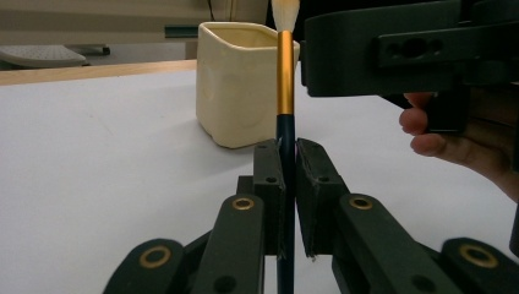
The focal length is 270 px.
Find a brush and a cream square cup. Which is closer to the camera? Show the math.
Brush: at (283, 16), depth ≈ 9.7 cm
Cream square cup: at (236, 71), depth ≈ 22.3 cm
Compare the depths: 9.7 < 22.3
Closer to the camera: brush
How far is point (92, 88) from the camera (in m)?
0.336
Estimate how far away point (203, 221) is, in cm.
20.6
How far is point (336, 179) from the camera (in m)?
0.075
